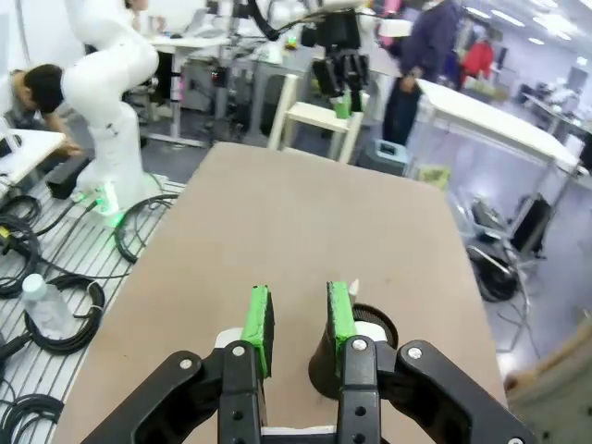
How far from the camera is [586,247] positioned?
8.111 feet

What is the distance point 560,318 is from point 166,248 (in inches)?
93.11

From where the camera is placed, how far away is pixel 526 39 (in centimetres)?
381.6

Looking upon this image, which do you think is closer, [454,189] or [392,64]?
[392,64]

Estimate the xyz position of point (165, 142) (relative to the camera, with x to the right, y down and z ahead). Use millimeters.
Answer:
(-1009, -680, 2397)

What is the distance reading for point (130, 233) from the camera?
0.695 meters

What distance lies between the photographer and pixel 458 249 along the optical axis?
643mm

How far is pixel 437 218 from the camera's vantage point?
0.714m

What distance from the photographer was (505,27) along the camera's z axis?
12.579ft

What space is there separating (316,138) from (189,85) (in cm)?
125.4

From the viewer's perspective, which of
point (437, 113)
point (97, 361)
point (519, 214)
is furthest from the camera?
point (519, 214)

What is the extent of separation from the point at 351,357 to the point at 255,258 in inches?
17.58

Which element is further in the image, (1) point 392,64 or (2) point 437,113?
(1) point 392,64

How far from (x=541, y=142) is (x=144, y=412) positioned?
2236 millimetres

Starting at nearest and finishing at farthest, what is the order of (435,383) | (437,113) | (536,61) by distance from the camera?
(435,383)
(437,113)
(536,61)

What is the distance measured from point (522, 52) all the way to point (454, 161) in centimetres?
312.2

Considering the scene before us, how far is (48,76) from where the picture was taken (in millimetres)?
1034

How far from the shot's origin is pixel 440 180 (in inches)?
84.76

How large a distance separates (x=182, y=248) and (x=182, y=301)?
0.105m

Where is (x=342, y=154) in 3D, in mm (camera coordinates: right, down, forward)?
(223, -365, 1573)

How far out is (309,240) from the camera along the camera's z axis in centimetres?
58.7

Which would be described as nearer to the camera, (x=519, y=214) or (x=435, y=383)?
(x=435, y=383)

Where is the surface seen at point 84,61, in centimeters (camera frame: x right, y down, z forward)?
(-38.9, -31.2, 47.4)
